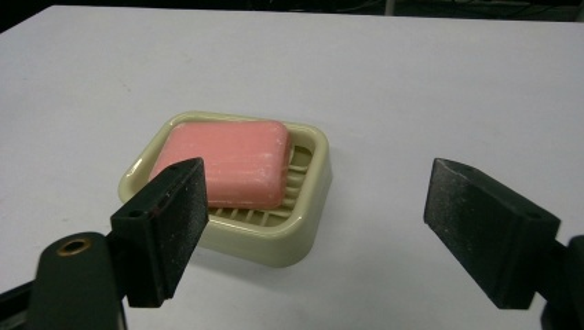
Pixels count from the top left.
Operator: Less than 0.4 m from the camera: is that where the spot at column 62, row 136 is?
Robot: yes
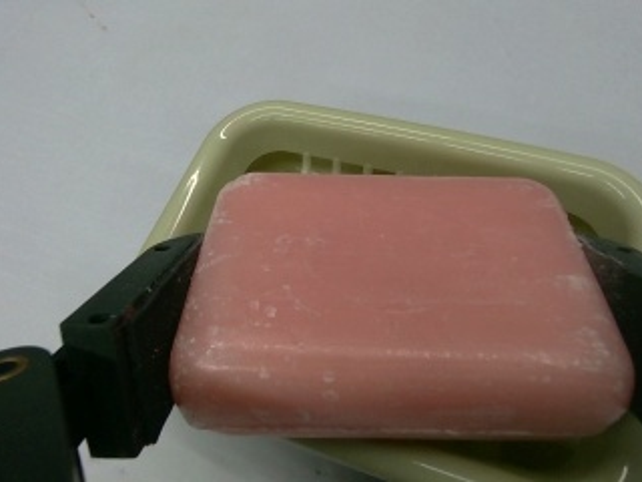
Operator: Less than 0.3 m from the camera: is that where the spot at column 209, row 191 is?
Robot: yes
